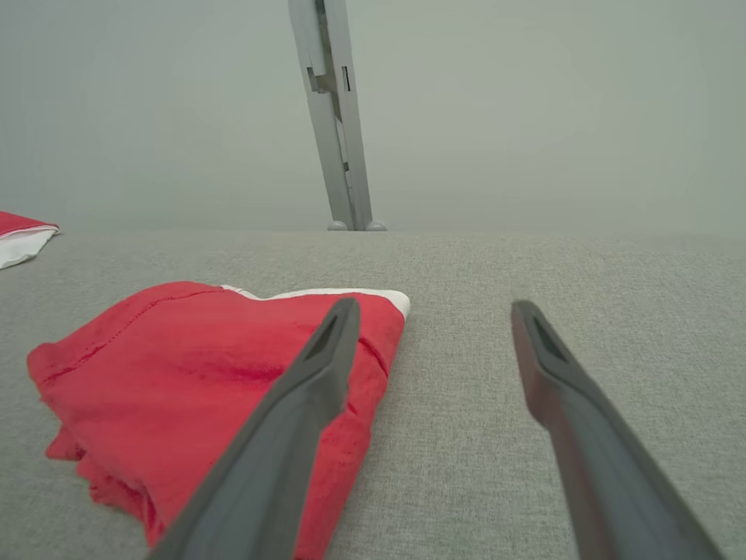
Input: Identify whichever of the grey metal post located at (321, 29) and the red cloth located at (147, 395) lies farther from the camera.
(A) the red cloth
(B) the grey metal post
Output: (B) the grey metal post
